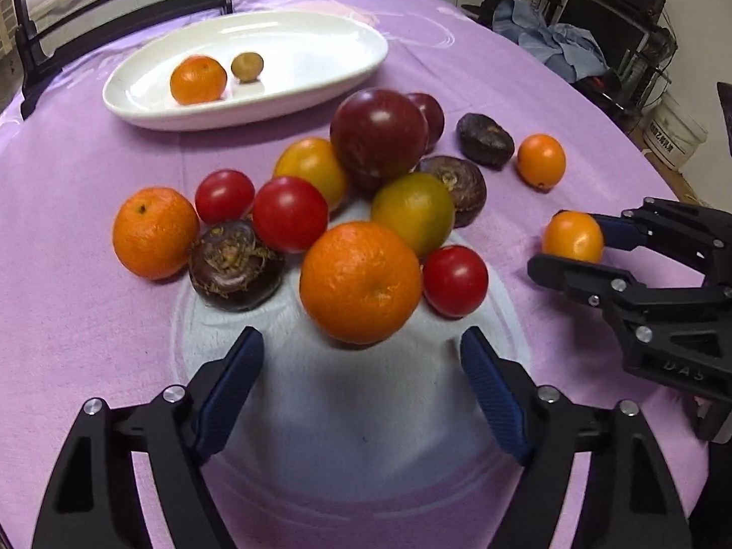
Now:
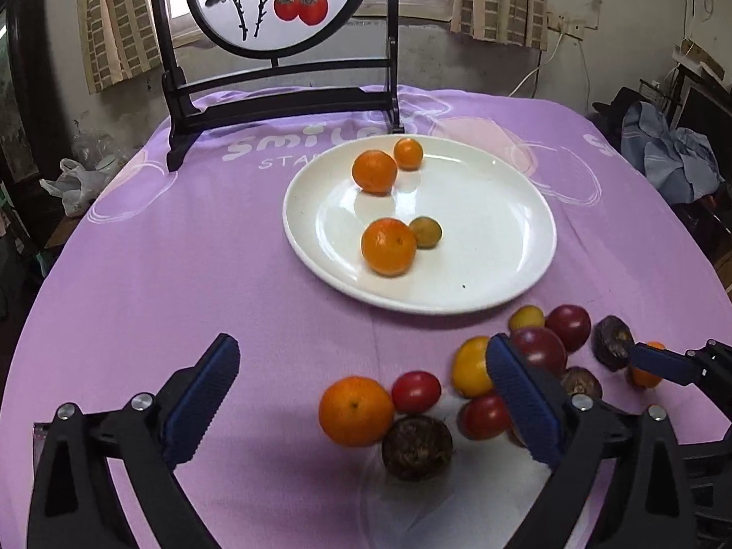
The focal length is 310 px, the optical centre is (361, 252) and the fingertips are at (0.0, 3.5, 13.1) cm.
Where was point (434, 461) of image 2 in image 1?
[254, 266]
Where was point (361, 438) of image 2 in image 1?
[153, 251]
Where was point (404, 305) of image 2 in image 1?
[208, 117]
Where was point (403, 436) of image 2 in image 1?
[206, 241]
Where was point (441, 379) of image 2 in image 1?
[256, 183]
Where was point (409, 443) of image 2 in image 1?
[213, 245]
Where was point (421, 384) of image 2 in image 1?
[226, 182]
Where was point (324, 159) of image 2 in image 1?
[151, 46]
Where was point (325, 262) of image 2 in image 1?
[133, 111]
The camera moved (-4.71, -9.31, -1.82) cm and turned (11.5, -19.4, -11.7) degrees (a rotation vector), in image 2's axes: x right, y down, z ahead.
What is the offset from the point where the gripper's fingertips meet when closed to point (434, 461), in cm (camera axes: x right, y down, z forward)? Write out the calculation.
Match in image 1: (254, 266)
Lens distortion: too large to triangulate
Depth by eye ≈ 14.1 cm
Right of the camera ≈ 4.1 cm
Down from the camera ≈ 11.7 cm
From the fingertips = (right, down, depth) - fingertips = (4.1, 11.7, 14.1) - (0.0, 3.5, 13.1) = (4.1, 8.2, 1.0) cm
Is that point where the fingertips would close? no
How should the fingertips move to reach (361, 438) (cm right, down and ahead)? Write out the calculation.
Match in image 1: (153, 251)
Lens distortion: too large to triangulate
Depth by eye ≈ 15.0 cm
Right of the camera ≈ 0.0 cm
Down from the camera ≈ 10.3 cm
From the fingertips = (right, down, depth) - fingertips = (0.0, 10.3, 15.0) - (0.0, 3.5, 13.1) = (0.0, 6.8, 1.9) cm
Is that point where the fingertips would close? no
